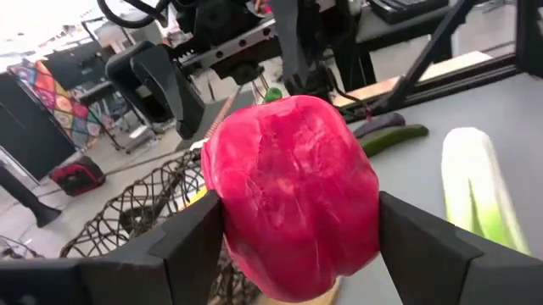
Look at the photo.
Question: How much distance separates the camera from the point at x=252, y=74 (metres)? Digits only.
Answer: 0.231

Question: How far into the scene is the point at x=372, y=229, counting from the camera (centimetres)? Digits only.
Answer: 9.8

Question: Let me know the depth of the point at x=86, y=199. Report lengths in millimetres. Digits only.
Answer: 3081

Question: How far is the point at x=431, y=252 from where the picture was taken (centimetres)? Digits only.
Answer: 7.0

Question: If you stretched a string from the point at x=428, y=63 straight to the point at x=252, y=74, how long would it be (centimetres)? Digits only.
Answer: 38.4

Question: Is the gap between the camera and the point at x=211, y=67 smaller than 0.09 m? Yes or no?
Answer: No.

